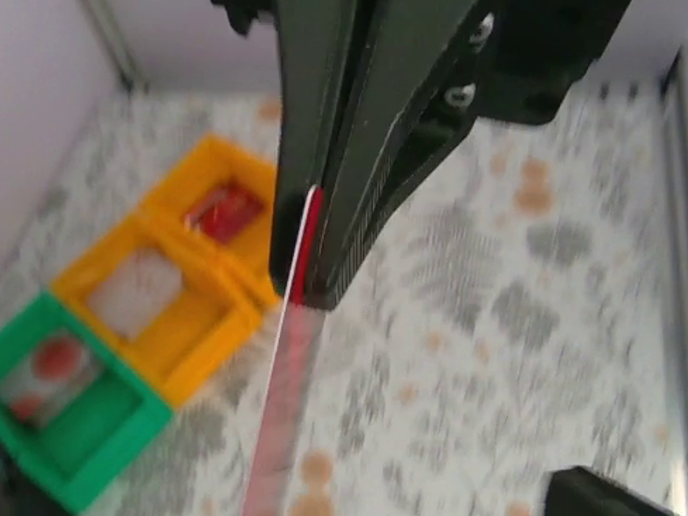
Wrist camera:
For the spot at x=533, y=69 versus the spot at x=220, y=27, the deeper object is the spot at x=220, y=27.
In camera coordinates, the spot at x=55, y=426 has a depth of 22.3 inches.
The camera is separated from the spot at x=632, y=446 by 20.0 inches.
